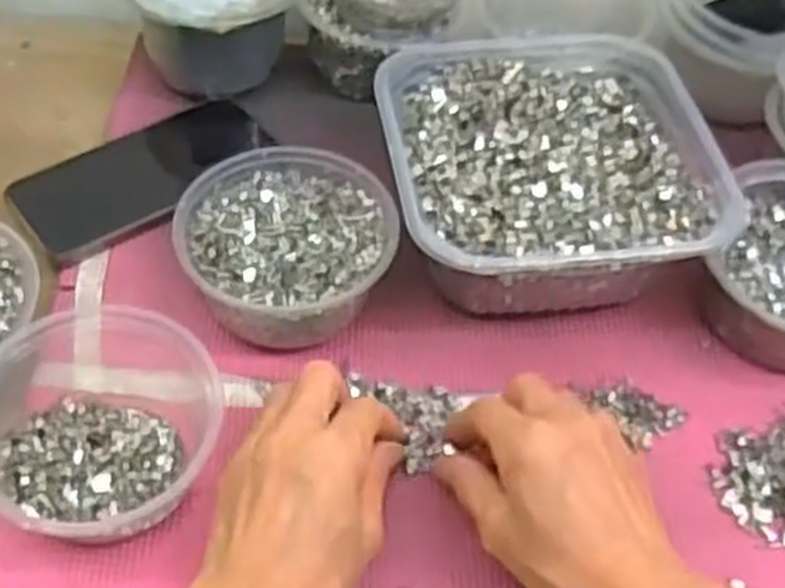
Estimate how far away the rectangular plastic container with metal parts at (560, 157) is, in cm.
53.1
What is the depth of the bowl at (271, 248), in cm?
51.1
